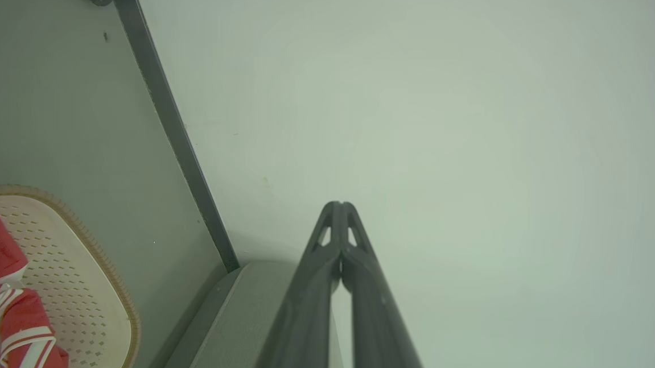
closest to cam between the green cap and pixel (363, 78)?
I can't find the green cap in this picture.
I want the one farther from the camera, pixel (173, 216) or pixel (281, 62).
Pixel (173, 216)
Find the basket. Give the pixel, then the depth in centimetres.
(84, 302), 34.7 centimetres
